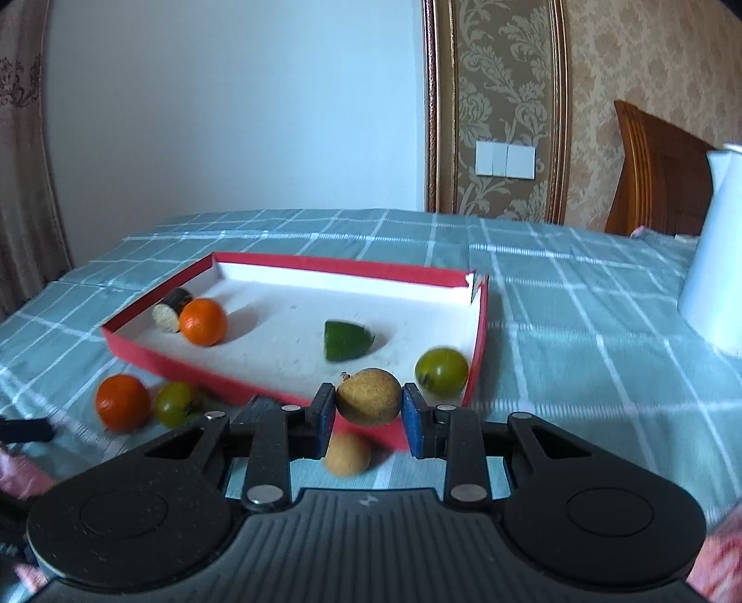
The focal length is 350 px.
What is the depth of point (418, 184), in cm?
86.0
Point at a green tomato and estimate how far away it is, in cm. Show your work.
Location: (441, 369)
Endpoints: (431, 393), (453, 349)
Apparent size = √((453 − 431)² + (393 − 349)²) = 49 px
True size ≈ 3.1 cm
Distance from the camera = focal length × true size ÷ apparent size = 350 × 3.1 ÷ 49 = 22.1 cm
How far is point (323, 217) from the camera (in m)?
0.621
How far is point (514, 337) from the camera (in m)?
0.283
